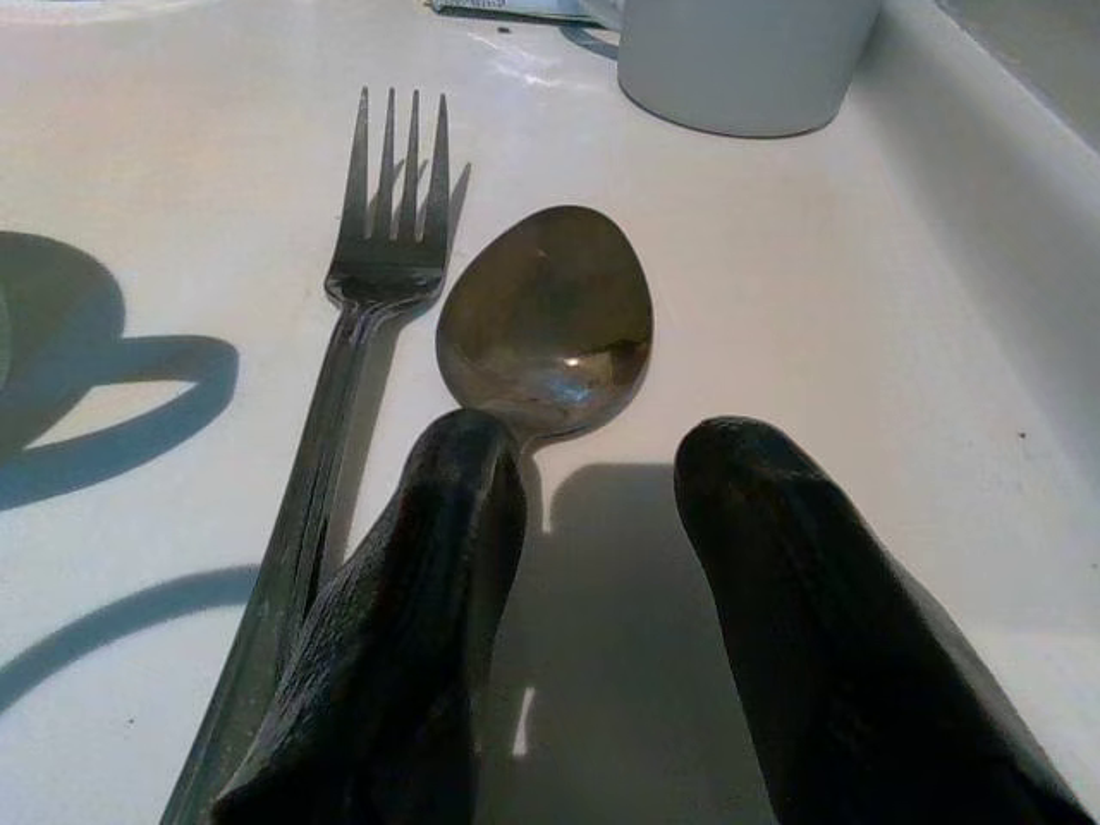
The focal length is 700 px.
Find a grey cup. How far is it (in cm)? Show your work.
Position in the image: (743, 59)
Endpoints: (617, 68), (855, 68)
Size in the image = 855 - 617 = 238 px
Actual size ≈ 7.2 cm
Depth = focal length · actual size / size in the image = 700 · 7.2 / 238 = 21.2 cm
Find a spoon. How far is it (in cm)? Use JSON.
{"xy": [547, 329], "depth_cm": 13.7}
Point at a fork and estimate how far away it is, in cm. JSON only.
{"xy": [370, 293], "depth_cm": 14.2}
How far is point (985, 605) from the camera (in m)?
0.108
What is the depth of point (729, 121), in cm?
20.8
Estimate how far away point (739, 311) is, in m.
0.153
